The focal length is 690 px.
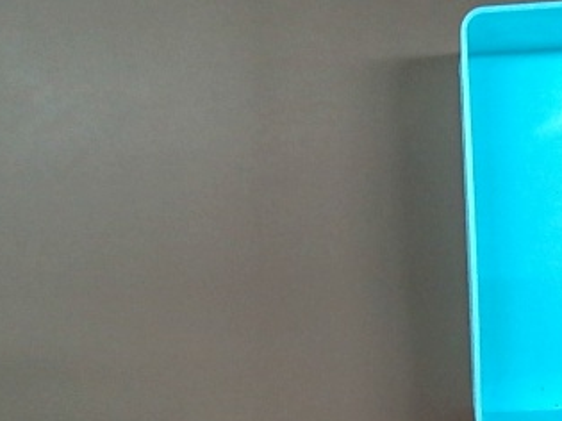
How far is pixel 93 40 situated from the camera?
1.965 feet

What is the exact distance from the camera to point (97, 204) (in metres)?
0.604

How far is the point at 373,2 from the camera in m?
0.563

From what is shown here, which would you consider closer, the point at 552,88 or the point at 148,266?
the point at 552,88

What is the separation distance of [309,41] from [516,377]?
0.326 m

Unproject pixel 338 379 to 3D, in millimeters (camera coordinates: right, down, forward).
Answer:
(49, 144, 579)

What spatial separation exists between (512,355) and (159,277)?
307 millimetres

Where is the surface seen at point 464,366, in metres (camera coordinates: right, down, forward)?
(0.155, 0.132, 0.562)

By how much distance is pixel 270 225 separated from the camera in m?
0.583

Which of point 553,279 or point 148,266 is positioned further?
point 148,266

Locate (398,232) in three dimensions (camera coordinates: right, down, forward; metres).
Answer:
(0.098, 0.019, 0.567)

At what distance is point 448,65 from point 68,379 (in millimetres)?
418

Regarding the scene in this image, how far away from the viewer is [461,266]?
56.0 cm

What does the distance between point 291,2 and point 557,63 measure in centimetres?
21.8

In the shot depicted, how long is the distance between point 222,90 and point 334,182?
0.118 meters

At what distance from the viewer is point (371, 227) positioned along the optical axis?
570 millimetres

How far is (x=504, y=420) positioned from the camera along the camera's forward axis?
0.545 metres

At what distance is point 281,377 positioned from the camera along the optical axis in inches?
23.08

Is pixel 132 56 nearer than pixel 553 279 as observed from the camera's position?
No

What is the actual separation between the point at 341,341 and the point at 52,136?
0.969ft

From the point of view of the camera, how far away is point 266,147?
0.581 metres
